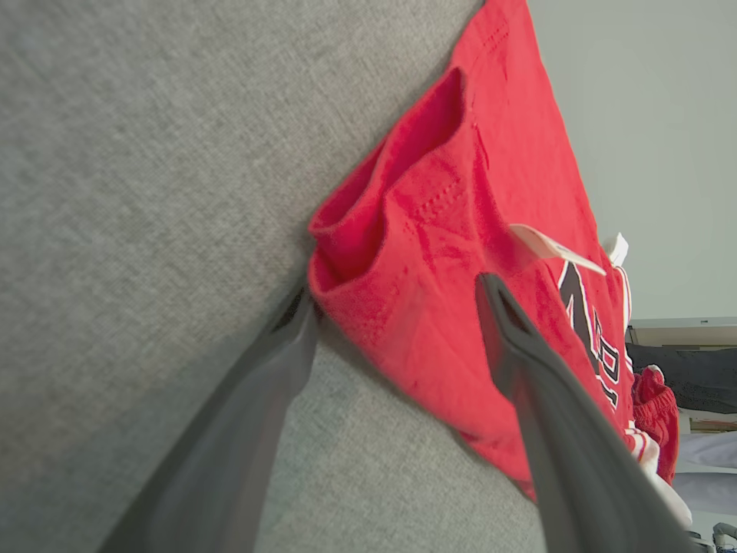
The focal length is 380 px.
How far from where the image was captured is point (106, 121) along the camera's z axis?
6.7 cm

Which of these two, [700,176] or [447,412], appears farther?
[700,176]

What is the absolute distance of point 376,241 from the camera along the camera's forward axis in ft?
0.330

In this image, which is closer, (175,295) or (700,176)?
(175,295)

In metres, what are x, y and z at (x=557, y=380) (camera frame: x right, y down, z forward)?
(0.036, 0.020, 0.069)

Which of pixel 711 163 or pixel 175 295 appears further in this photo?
pixel 711 163

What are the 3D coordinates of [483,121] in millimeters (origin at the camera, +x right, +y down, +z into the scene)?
(46, -62, 145)

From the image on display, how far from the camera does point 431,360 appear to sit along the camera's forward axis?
12.1 cm

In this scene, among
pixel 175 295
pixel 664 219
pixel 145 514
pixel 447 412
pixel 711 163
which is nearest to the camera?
pixel 145 514

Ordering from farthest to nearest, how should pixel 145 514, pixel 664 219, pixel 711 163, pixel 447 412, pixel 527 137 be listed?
1. pixel 664 219
2. pixel 711 163
3. pixel 527 137
4. pixel 447 412
5. pixel 145 514

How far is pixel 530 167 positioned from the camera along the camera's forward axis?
0.186 meters

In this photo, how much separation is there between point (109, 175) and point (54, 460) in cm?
5.2

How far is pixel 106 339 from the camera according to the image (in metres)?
0.070

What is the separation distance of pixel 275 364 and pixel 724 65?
731 mm

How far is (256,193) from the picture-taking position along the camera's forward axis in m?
0.085

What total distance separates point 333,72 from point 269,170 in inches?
1.34

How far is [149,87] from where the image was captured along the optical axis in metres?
0.070

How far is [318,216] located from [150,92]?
0.042 m

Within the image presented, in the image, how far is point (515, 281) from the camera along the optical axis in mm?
159

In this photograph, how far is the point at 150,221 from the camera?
7.3 cm

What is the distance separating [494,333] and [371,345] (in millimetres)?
33

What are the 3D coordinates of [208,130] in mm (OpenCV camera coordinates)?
(-33, -30, 78)

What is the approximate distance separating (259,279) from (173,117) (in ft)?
0.121
